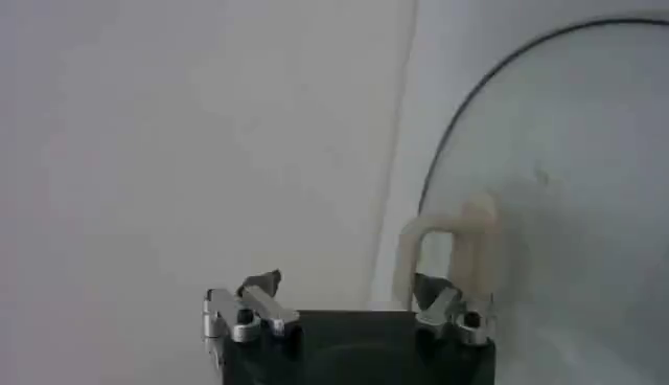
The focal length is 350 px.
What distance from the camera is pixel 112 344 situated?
0.485 metres

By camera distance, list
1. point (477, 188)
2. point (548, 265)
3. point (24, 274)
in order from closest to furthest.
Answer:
point (548, 265), point (477, 188), point (24, 274)

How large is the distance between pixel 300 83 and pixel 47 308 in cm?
44.9

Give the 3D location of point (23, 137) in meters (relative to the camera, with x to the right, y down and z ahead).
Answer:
(-0.358, -0.064, 0.397)

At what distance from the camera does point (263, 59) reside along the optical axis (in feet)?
1.328

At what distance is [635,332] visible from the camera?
0.421ft

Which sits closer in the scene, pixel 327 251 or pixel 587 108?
pixel 587 108

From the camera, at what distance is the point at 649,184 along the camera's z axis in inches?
4.94

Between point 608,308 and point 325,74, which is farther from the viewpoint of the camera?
point 325,74

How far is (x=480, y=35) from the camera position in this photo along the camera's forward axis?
0.247 m

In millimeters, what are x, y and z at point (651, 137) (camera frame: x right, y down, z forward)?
(117, -20, 125)

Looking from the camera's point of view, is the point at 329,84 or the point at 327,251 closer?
the point at 329,84

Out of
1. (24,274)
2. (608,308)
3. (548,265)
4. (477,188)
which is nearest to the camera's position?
(608,308)

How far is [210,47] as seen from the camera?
0.395 meters

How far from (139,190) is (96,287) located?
5.94 inches

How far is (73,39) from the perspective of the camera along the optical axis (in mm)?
377

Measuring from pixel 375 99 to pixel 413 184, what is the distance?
0.436 feet

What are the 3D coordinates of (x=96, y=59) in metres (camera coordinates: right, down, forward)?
(-0.265, -0.150, 0.385)

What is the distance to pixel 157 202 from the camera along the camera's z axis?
0.438m

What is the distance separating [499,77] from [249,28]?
0.954 ft

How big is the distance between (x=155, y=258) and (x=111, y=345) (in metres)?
0.152

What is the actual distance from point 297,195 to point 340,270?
12.9cm

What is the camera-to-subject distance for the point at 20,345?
0.469m
